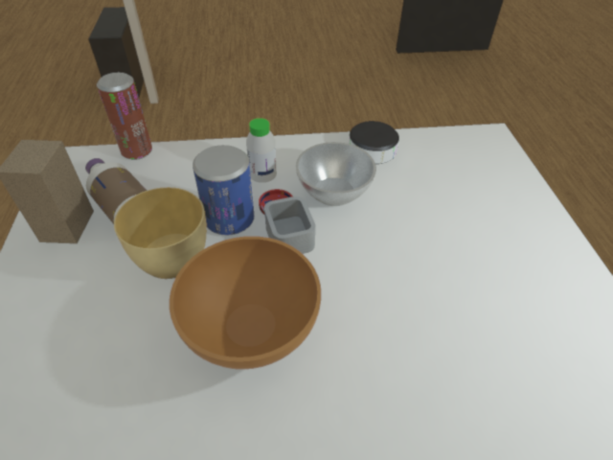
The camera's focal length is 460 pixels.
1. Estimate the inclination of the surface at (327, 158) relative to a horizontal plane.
About 63 deg.
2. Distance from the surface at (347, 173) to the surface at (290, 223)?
About 14cm.
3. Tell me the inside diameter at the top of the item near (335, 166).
About 11cm.
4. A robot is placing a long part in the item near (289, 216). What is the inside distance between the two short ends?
About 6cm.
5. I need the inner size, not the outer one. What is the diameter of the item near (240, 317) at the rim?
About 16cm.
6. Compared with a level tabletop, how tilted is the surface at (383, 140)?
About 0 deg.
